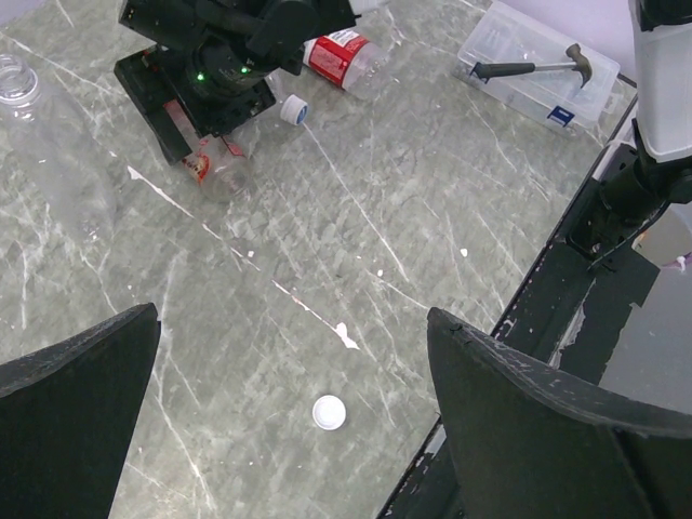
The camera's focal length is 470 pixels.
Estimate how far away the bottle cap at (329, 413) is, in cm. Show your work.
Physical size ~ 3.1 cm
Edge pixels: (329, 395), (329, 429)
Size in the image = 429 - 395 = 34 px
Depth = focal length * physical size / size in the image = 470 * 3.1 / 34 = 42.9 cm
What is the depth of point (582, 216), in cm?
57.3
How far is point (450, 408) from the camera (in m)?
0.123
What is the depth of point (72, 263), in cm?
47.4
